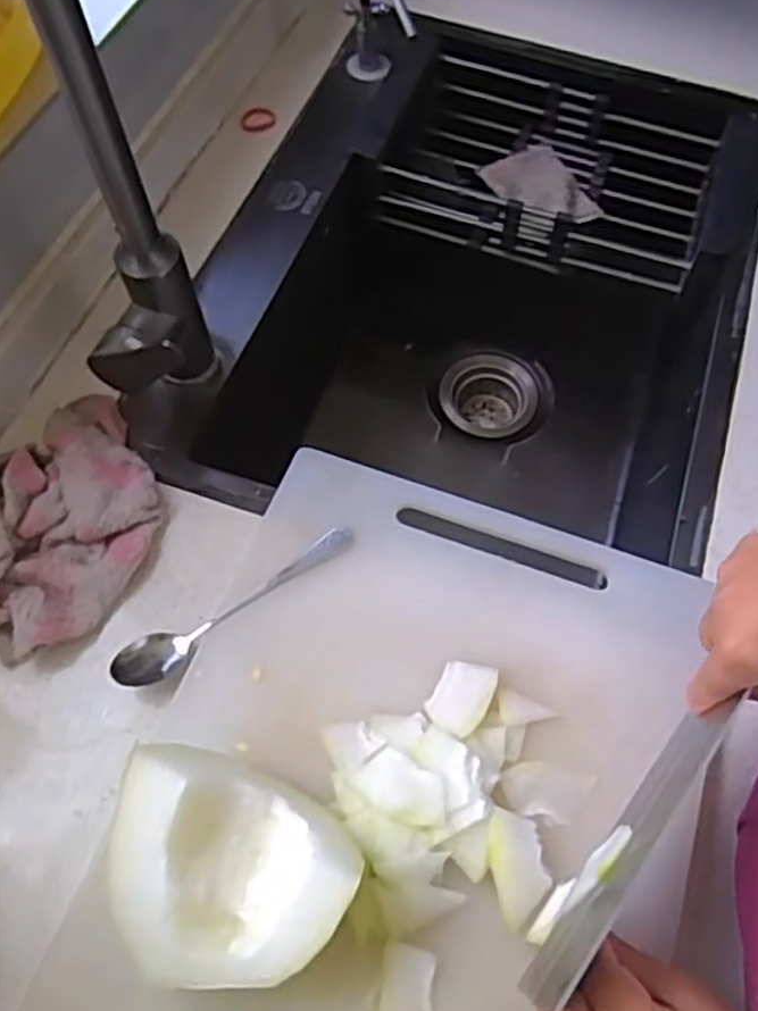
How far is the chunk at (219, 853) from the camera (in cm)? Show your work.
Endpoints: (105, 867), (364, 867)
Real size ~ 13.7 cm
Apparent size = 364 - 105 = 259 px
Focal length ~ 810 px
Depth = focal length * real size / apparent size = 810 * 13.7 / 259 = 42.8 cm
